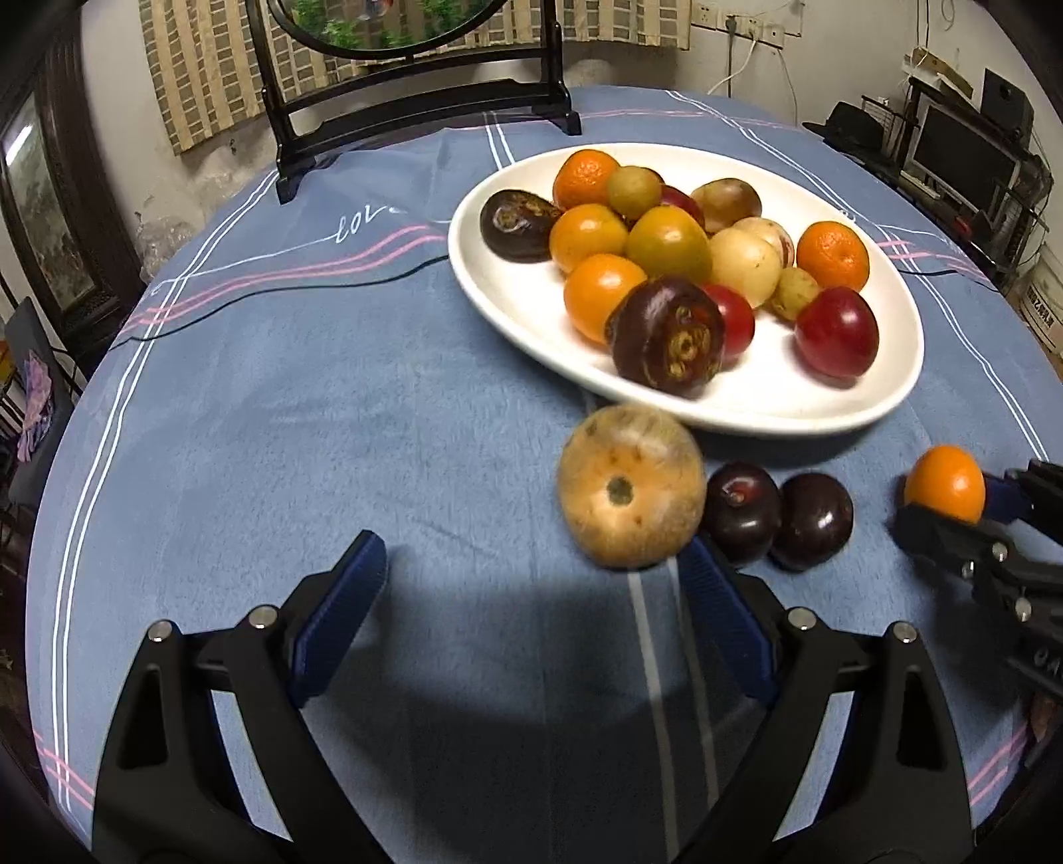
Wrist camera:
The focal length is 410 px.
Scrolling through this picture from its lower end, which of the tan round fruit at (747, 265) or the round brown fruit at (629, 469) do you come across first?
the round brown fruit
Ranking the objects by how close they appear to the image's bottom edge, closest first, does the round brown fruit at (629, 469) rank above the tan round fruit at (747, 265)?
yes
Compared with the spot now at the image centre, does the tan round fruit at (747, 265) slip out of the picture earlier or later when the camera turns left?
earlier
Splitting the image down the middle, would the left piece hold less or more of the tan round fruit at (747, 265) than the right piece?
less
